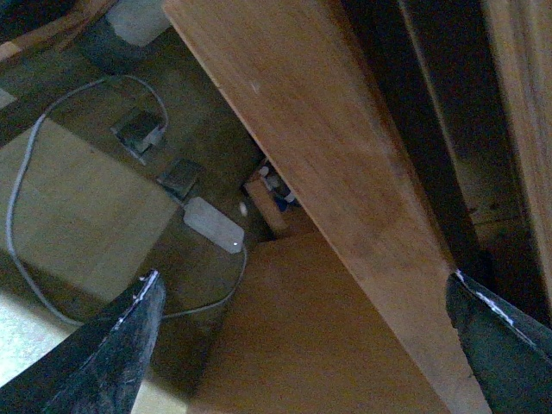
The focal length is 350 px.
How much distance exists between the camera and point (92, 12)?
0.656 metres

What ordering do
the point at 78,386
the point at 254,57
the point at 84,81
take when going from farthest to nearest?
the point at 84,81, the point at 254,57, the point at 78,386

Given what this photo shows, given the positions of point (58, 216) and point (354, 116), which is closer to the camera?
point (354, 116)

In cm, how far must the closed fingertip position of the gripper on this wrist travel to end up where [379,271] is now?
8.4

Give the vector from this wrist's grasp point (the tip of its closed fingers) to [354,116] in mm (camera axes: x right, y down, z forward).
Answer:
(19, -55, 19)

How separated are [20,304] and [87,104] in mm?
423

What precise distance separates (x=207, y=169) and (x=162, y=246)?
0.277 metres

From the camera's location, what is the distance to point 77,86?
73.1 cm

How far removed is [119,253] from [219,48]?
2.357ft

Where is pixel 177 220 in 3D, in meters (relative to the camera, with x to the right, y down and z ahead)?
(-0.252, 0.021, 0.881)

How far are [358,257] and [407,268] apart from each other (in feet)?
0.078

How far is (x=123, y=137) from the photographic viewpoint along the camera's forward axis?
782mm

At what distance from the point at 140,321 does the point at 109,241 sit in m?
0.722

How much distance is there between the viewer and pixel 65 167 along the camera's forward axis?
0.682 metres

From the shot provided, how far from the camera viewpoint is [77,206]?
0.688 m

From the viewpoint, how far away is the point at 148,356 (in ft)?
0.301

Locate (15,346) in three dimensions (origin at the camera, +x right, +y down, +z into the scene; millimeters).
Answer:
(-433, 223, 567)

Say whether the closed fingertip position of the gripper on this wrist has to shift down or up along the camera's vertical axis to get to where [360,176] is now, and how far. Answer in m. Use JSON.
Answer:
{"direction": "up", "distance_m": 0.036}

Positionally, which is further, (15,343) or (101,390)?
(15,343)

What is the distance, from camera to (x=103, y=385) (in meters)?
0.071

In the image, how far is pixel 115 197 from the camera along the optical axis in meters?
0.758

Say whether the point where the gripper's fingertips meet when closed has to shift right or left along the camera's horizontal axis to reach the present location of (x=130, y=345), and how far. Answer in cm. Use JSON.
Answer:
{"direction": "left", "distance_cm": 4.3}

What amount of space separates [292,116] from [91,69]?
0.814 metres

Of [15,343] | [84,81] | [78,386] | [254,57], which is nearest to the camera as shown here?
[78,386]

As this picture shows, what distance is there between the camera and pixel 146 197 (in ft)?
2.686

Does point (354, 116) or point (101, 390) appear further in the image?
point (354, 116)

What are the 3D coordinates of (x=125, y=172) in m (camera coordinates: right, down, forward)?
(-0.344, -0.090, 0.787)
